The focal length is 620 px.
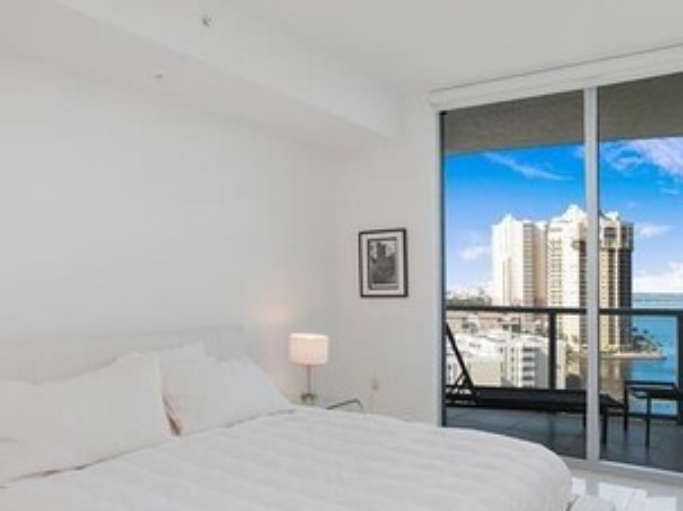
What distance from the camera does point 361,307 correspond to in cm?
510

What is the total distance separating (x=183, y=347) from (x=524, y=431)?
2860mm

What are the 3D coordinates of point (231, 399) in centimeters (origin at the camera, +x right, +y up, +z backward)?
(-58, -75, -311)

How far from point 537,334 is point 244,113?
2755mm

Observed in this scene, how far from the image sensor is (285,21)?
3.45 m

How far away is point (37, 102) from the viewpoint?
9.78 feet

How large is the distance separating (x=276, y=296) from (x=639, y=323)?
252 cm

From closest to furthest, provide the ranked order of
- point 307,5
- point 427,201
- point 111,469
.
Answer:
point 111,469, point 307,5, point 427,201

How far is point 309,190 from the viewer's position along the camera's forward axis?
16.4 feet

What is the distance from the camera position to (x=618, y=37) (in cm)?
379

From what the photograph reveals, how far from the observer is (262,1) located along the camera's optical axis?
3193mm

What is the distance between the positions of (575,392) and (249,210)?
270cm

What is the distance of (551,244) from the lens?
4.69 metres

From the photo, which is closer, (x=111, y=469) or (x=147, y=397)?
(x=111, y=469)

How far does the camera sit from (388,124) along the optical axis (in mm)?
4703

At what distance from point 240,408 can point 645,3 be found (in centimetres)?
293

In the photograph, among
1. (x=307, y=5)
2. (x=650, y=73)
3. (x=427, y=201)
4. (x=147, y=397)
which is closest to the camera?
(x=147, y=397)

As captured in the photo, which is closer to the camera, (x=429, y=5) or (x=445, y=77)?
(x=429, y=5)

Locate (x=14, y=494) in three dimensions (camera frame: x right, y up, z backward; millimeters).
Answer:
(-1133, -828, -2009)

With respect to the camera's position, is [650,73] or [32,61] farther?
[650,73]

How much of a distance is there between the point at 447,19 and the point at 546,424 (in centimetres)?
316

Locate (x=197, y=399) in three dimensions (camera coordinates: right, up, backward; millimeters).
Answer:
(-724, -720, -2990)

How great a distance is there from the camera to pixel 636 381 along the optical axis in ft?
14.5
